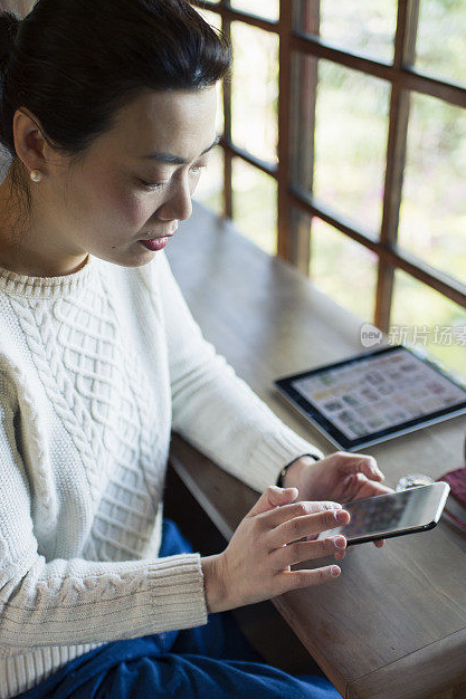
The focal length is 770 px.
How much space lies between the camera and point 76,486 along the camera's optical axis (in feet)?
3.22

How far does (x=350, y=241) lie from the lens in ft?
5.26

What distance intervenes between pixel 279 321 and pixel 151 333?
1.38 feet

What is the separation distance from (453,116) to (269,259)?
0.56m

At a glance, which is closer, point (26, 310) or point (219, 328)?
point (26, 310)

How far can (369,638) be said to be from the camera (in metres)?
0.84

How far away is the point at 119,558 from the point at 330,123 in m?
1.00

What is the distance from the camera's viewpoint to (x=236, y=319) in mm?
1512

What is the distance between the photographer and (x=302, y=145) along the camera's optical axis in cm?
167

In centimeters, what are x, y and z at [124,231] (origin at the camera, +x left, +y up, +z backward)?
(12, 13, -87)

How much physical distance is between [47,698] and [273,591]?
1.11 ft

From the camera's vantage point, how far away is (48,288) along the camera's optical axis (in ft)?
3.20

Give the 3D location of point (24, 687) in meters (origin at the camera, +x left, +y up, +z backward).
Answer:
(0.26, -0.42, -0.97)

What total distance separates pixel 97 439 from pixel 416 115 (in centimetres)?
78

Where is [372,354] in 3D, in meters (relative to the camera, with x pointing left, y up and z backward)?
(-0.25, -0.01, -1.37)

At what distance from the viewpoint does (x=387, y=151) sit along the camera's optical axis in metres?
1.37

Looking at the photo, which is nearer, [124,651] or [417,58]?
[124,651]

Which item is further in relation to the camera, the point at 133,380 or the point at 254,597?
the point at 133,380

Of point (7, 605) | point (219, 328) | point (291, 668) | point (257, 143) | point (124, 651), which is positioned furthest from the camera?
point (257, 143)

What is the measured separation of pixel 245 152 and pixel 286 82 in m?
0.31

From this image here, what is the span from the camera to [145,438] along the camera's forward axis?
1.11 m

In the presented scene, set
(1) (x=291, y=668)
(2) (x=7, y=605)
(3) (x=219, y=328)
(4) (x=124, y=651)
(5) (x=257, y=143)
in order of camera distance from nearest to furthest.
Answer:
(2) (x=7, y=605) → (4) (x=124, y=651) → (1) (x=291, y=668) → (3) (x=219, y=328) → (5) (x=257, y=143)

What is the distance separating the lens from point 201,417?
119 centimetres
